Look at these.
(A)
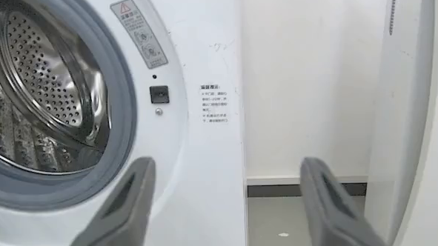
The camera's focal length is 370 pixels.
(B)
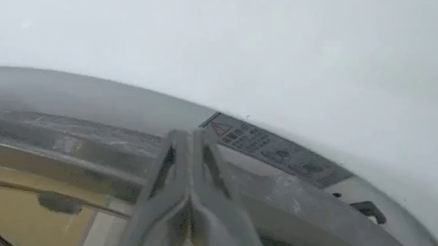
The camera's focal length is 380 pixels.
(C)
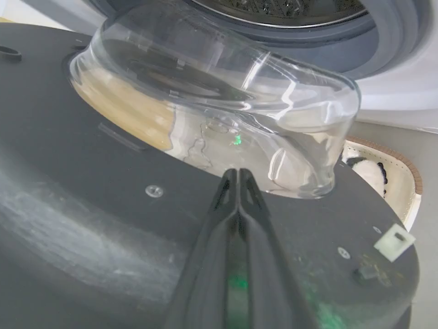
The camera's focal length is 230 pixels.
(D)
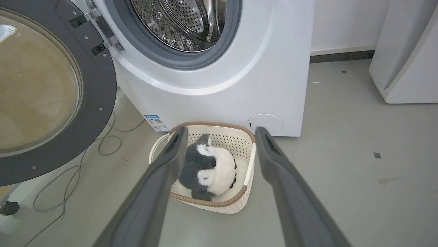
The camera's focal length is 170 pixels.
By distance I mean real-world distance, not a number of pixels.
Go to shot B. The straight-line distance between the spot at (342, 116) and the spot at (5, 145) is 5.0 inches.
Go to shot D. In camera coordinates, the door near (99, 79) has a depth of 18.0 inches.
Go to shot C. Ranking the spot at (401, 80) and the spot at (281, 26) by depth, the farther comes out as the spot at (281, 26).
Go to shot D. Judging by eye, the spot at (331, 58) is 32.4 inches from the camera.
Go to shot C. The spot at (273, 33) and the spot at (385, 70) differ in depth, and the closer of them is the spot at (385, 70).
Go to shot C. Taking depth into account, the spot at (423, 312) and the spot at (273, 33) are 26.1 inches apart.
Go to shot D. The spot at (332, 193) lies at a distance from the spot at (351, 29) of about 27.8 inches.
